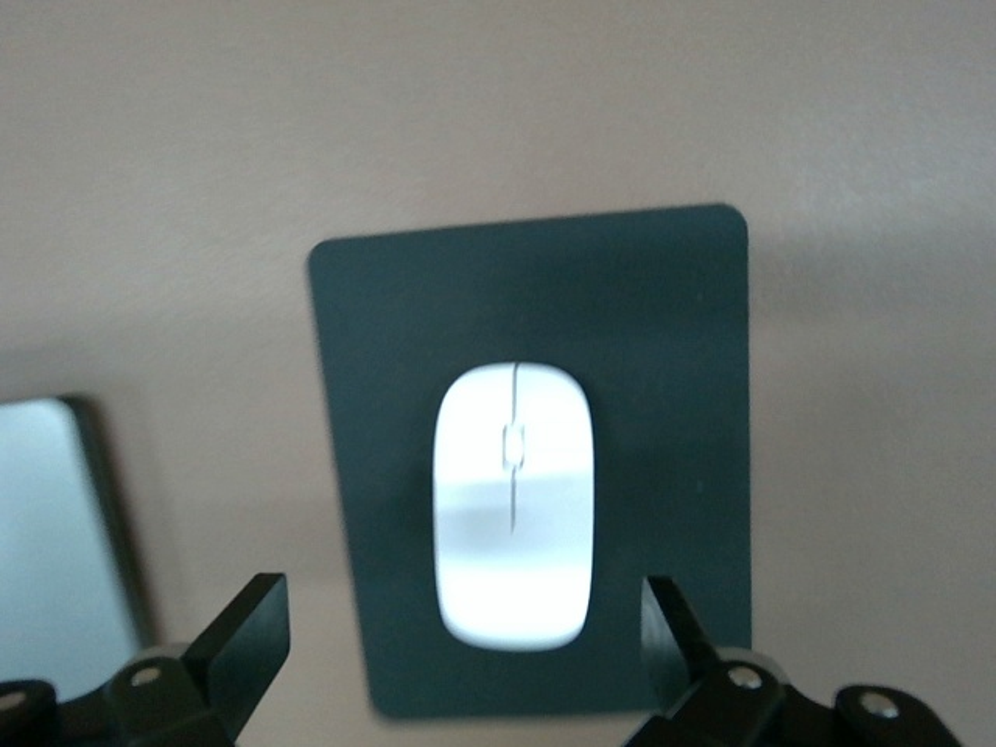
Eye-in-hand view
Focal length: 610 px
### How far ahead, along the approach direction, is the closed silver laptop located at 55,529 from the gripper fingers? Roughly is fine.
7 cm

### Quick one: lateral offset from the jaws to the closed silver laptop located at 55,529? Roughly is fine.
17 cm to the left

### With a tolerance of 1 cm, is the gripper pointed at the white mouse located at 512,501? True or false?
false

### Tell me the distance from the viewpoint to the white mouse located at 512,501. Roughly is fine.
21 cm

